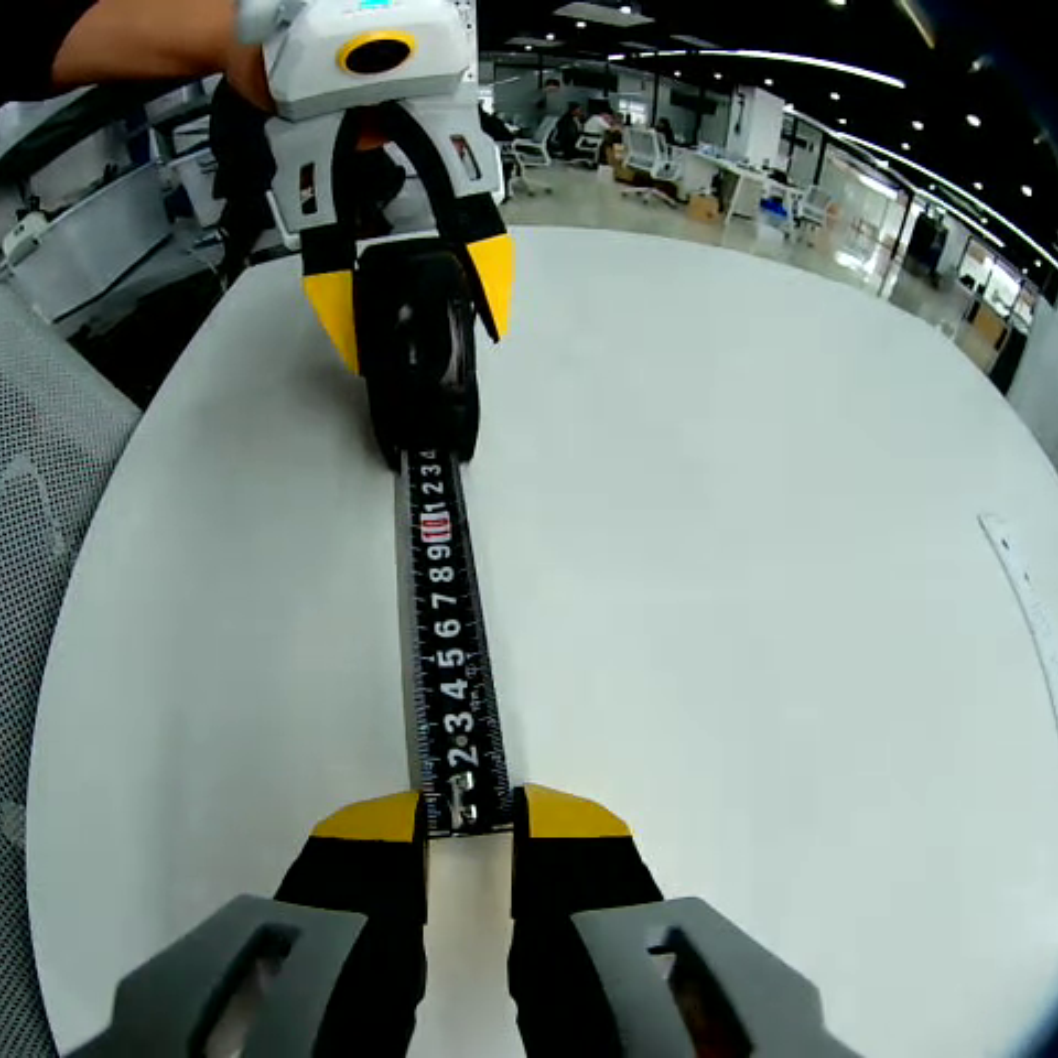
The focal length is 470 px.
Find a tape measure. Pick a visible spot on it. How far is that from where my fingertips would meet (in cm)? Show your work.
Where the fingertips would meet: at (487, 773), depth ≈ 12.5 cm
Tape measure: at (463, 783), depth ≈ 11.5 cm
Ahead = object depth − fingertip depth = 11.5 − 12.5 = -1.0 cm
Right of the fingertips ≈ -0.7 cm
Down from the fingertips ≈ -0.2 cm
Straight-line distance = √(ahead² + right² + down²) = √((-1.0)² + (-0.7)² + (-0.2)²) = 1.2 cm
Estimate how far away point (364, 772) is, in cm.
12.8
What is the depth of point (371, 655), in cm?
14.9
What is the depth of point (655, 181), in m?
2.99
